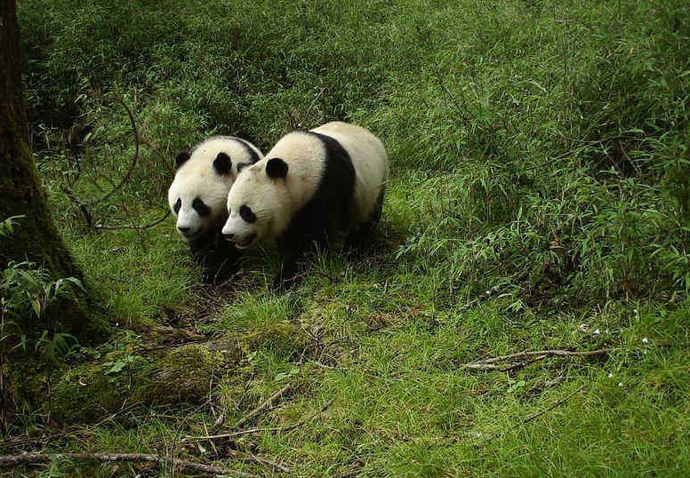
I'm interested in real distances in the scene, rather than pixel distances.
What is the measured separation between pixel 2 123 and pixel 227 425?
6.75 ft

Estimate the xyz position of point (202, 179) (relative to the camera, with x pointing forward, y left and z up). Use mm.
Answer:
(5643, 1282, 531)

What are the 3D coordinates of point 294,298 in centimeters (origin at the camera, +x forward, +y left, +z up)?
(482, 39, -46)

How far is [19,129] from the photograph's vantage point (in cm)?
357

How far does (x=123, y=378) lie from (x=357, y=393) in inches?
51.3

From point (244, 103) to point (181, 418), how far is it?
6.03 meters

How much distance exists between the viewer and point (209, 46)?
9147mm

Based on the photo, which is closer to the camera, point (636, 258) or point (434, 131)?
point (636, 258)

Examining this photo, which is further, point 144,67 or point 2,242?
point 144,67

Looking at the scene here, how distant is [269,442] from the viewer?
10.6ft

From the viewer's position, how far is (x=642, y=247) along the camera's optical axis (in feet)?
11.5

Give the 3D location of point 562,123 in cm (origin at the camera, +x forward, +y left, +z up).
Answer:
(482, -167, 89)

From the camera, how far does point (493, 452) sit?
9.19 ft

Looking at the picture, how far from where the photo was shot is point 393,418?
3.25m

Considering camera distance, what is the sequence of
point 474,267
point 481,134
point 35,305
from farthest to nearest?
point 481,134, point 474,267, point 35,305

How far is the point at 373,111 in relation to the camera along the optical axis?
8032mm

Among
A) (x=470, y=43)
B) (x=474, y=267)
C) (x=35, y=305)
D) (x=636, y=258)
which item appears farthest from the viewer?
(x=470, y=43)

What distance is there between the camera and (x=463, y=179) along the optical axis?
463 cm

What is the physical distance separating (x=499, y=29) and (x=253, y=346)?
19.8ft

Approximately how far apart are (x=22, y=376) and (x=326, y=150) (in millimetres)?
2961

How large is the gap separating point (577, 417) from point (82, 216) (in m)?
4.77

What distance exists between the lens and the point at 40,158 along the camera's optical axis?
8213mm

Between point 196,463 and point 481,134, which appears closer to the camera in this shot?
point 196,463
